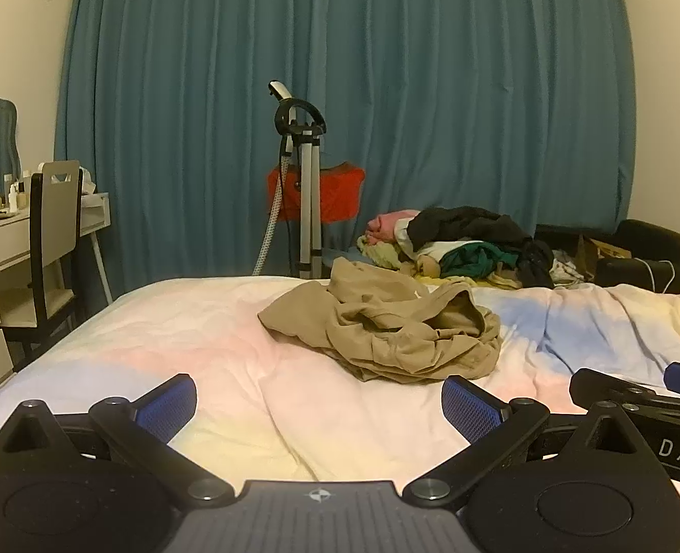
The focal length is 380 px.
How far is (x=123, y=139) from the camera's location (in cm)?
167.9

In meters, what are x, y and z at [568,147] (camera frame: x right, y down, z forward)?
(1.251, -0.701, 1.706)

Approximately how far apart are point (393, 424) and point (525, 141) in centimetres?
181.0

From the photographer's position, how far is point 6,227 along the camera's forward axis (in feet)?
2.867

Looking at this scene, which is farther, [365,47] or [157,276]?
[157,276]

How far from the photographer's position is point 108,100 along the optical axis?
1.614 m

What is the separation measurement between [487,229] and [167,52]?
1.749 meters

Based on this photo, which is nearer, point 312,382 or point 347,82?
point 312,382

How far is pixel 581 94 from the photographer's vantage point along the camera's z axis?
1604 millimetres

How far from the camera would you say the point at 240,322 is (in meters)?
0.583

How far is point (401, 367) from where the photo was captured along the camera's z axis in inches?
18.16

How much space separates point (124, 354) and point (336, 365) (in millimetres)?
303

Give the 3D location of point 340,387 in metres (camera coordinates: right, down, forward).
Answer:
(0.001, 0.138, 0.459)

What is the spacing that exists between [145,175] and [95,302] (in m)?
0.777

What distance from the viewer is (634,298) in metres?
0.702

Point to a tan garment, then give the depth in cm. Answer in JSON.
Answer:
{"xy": [387, 333], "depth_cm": 49.8}

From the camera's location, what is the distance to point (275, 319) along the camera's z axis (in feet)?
1.866

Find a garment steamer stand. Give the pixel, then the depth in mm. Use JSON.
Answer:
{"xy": [304, 186], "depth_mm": 1202}

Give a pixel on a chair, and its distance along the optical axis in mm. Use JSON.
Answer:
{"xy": [54, 242], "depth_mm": 1070}

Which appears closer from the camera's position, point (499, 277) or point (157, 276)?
point (499, 277)
